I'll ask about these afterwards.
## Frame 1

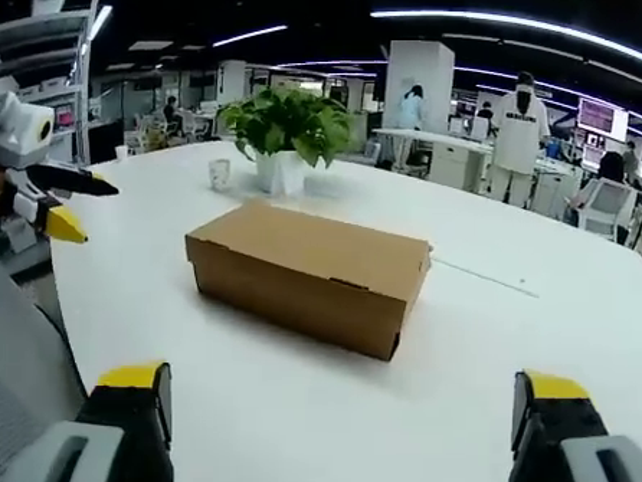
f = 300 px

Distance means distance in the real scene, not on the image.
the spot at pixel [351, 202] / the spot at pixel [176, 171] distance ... 71.6 centimetres
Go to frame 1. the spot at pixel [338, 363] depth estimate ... 31.9 centimetres
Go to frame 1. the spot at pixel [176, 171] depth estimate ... 107.0 centimetres
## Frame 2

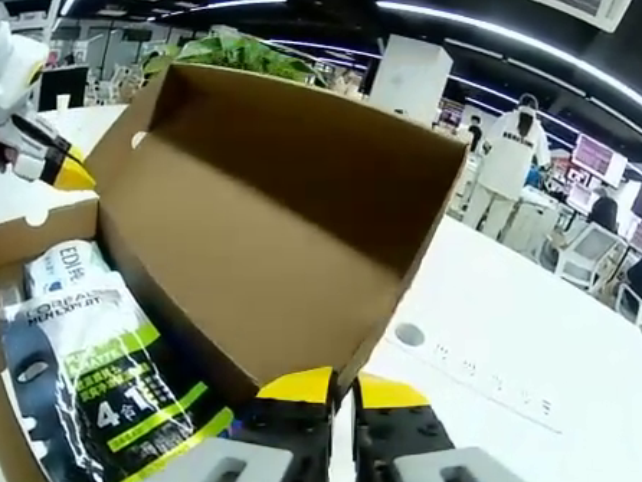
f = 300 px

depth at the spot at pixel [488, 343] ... 36.1 centimetres
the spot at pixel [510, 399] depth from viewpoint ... 27.0 centimetres
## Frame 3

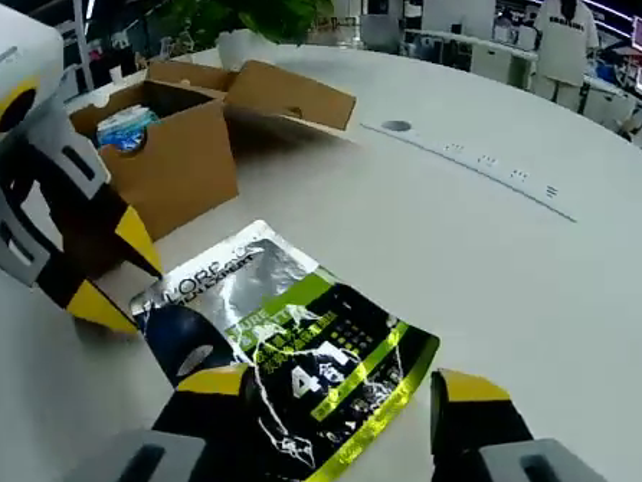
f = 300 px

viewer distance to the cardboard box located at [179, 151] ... 20.2 centimetres
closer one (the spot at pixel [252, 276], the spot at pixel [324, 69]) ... The spot at pixel [252, 276]
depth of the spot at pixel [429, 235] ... 21.9 centimetres
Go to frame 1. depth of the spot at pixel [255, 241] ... 37.8 centimetres
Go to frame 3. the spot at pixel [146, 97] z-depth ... 37.5 centimetres
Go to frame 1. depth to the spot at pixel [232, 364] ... 30.5 centimetres
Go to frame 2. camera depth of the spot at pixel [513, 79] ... 445.4 centimetres
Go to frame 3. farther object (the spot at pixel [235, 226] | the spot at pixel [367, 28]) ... The spot at pixel [367, 28]
